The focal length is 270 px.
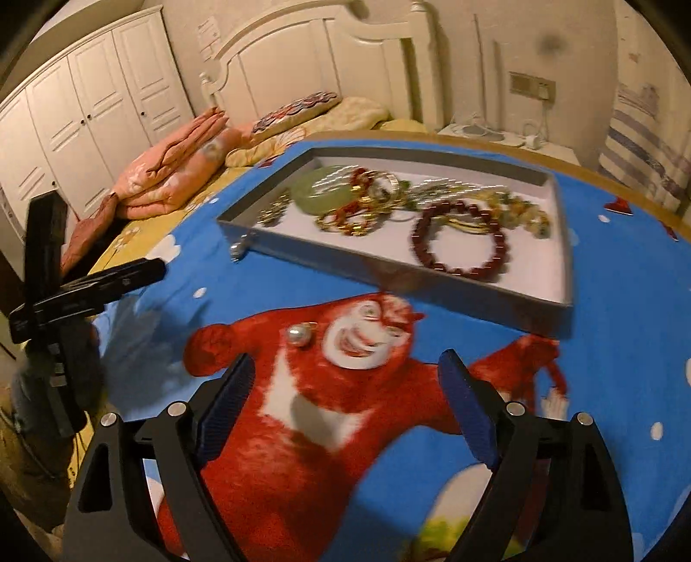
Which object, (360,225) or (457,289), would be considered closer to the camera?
(457,289)

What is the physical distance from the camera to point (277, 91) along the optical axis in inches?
43.21

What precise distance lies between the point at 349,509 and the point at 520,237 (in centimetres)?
21.8

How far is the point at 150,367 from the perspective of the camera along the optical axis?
170 mm

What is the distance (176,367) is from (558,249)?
0.972 feet

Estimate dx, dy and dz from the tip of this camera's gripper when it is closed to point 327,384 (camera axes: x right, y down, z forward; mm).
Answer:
(-12, 17, 10)

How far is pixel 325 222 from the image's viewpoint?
23.6cm

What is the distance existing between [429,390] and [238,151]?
3.767ft

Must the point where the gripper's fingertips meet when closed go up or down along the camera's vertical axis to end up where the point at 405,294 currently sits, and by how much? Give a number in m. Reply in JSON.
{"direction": "up", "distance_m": 0.031}

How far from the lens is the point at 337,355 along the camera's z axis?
150 mm

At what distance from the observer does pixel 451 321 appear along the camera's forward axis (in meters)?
0.15

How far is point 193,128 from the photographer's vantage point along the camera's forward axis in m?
0.88

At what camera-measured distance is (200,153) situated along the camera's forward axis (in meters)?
0.88

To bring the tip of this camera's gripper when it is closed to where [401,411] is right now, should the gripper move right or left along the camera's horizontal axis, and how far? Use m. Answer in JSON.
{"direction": "right", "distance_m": 0.026}

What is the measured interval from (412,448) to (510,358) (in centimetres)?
7.3

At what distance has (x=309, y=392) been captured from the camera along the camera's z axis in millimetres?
138

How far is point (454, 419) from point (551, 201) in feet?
0.69

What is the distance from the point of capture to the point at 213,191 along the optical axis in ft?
2.78

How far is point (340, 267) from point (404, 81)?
100.6 cm

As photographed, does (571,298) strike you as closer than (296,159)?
Yes

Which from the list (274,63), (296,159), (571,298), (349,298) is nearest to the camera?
(571,298)

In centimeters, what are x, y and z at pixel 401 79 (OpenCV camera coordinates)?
(20.9, -79.5, 78.2)

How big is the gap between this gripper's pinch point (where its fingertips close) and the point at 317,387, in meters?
0.03

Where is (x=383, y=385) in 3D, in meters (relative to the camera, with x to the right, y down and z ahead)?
(0.019, 0.053, 0.134)

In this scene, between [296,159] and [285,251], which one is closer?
[285,251]

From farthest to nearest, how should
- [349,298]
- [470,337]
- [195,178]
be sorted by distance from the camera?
1. [195,178]
2. [349,298]
3. [470,337]

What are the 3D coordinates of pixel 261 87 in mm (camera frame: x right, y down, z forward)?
(-481, -1104, 1120)
